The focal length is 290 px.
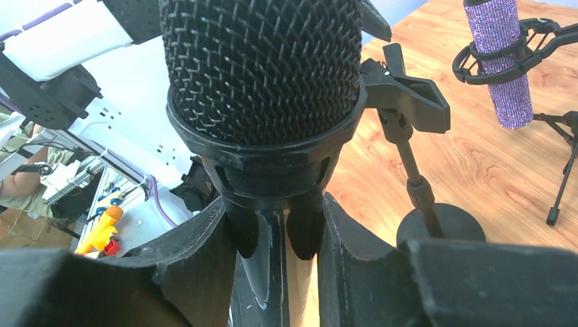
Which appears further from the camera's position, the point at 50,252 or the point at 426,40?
the point at 426,40

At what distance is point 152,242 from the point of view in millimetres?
82

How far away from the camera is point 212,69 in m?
0.08

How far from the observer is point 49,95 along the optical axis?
40.6 cm

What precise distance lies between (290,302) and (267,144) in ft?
0.29

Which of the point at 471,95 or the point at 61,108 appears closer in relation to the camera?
the point at 61,108

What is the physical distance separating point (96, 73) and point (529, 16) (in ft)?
3.12

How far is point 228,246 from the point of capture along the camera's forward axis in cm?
11.5

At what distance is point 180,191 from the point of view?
1.860 ft

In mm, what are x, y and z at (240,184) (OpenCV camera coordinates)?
(-15, 8, 99)

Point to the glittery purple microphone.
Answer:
(504,60)

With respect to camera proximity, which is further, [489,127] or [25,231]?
[25,231]

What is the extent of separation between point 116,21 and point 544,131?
582mm

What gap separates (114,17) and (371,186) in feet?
1.45

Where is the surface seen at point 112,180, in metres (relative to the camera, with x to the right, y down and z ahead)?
(-0.652, 0.071, 1.089)

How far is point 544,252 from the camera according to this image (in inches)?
1.32

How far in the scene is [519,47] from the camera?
0.993 feet

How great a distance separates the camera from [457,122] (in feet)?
1.66
